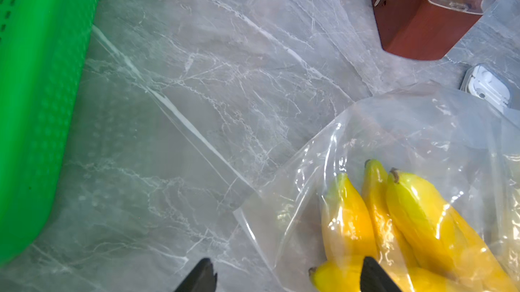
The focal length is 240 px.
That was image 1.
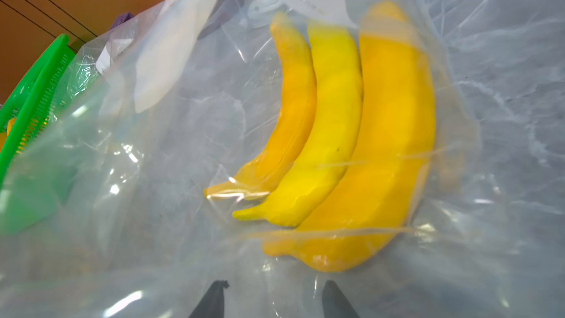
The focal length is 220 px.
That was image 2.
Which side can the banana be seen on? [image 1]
right

